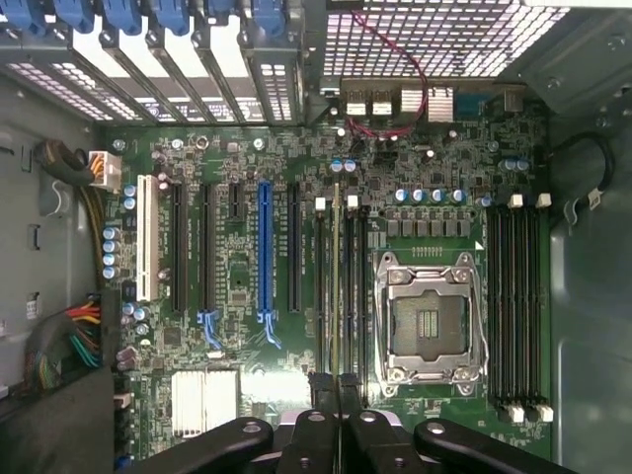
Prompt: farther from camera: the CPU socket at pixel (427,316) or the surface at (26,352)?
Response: The CPU socket at pixel (427,316).

